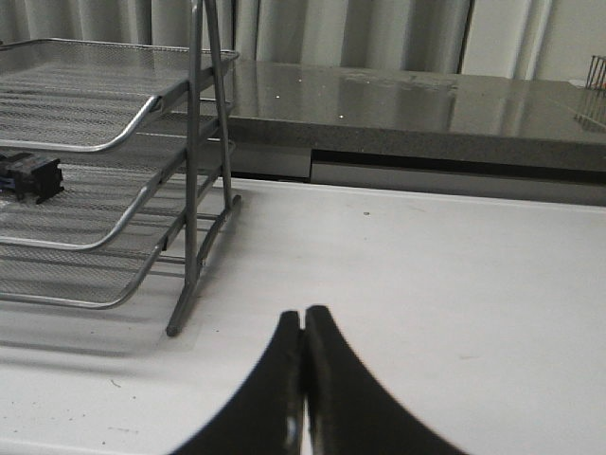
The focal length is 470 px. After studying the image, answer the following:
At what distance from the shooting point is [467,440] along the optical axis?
31.5 centimetres

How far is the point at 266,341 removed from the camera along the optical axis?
39.0 centimetres

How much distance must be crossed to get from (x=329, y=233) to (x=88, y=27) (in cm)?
101.3

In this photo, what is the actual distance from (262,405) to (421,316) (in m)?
0.384

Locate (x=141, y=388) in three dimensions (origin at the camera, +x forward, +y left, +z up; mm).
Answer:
(338, 114, -123)

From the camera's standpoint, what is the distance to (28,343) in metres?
0.370

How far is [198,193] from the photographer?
1.511 ft

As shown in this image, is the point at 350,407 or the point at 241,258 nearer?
the point at 350,407

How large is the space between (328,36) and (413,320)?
3.106 feet

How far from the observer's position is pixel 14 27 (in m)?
1.250

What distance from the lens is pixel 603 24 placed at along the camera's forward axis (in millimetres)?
1086

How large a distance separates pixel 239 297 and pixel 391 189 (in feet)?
1.141

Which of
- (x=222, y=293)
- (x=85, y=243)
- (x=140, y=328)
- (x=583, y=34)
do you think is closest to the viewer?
(x=85, y=243)

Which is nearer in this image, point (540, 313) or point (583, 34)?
point (540, 313)

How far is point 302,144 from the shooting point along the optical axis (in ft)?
2.233

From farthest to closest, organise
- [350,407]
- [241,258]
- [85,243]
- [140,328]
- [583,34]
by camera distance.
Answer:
[583,34] → [241,258] → [140,328] → [85,243] → [350,407]

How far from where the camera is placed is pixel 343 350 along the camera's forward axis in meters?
0.090

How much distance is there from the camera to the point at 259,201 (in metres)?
0.637

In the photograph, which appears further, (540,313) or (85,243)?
(540,313)

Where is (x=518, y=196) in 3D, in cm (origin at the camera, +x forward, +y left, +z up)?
(69.1, -32.1, 2.9)

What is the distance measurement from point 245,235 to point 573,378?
349 mm

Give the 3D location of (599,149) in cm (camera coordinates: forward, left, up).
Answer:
(64.3, -41.0, 9.2)

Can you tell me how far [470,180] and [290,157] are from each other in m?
0.267
